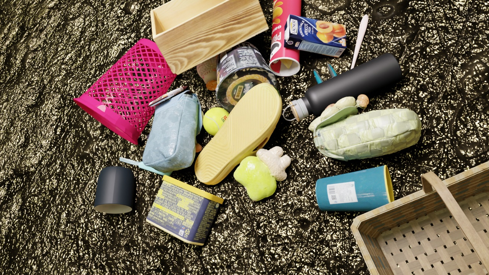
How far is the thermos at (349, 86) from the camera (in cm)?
68.4
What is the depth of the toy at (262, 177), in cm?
70.8
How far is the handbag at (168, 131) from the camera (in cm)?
80.2
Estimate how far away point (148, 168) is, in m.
0.868
